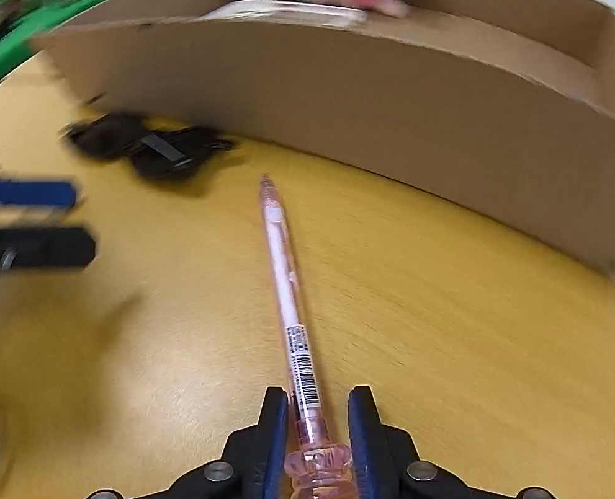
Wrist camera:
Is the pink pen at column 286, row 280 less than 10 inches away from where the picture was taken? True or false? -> True
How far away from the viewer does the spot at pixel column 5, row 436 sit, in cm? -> 11.2 centimetres
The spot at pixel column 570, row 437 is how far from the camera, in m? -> 0.102 metres
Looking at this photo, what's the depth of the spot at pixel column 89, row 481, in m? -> 0.103 metres
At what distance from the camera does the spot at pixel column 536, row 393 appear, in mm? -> 115 millimetres
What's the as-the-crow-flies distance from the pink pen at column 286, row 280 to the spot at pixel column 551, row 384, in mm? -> 111 millimetres
